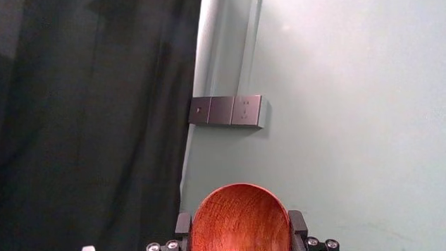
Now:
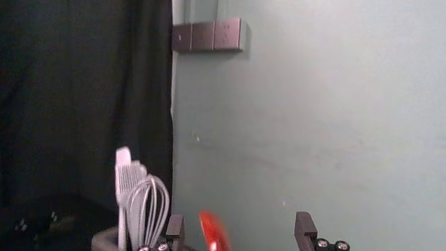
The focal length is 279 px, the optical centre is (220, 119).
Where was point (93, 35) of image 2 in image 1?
[110, 103]
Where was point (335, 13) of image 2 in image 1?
[363, 95]
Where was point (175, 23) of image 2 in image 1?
[194, 96]
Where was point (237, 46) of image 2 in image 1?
[256, 123]
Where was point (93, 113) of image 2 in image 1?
[96, 183]
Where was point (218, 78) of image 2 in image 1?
[234, 155]
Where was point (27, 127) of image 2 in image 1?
[22, 193]
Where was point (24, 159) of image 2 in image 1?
[9, 230]
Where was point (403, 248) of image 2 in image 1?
out of view
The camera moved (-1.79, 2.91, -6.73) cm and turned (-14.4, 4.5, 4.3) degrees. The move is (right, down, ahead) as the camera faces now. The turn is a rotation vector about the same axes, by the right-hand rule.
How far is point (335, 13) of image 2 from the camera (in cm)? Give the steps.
Match in image 1: (363, 95)
Lens distortion: small
Without the rotation = (363, 95) rotated by (14.4, -4.5, -4.3) degrees = (339, 13)
Disparity in x = 339 - 335 = 4 px, too small to triangulate
Depth by eye ~ 68.8 cm
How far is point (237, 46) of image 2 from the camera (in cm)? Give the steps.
Match in image 1: (256, 123)
Lens distortion: small
Without the rotation = (256, 123) rotated by (14.4, -4.5, -4.3) degrees = (232, 50)
Disparity in x = 232 - 237 = -5 px, too small to triangulate
Depth by eye ~ 79.9 cm
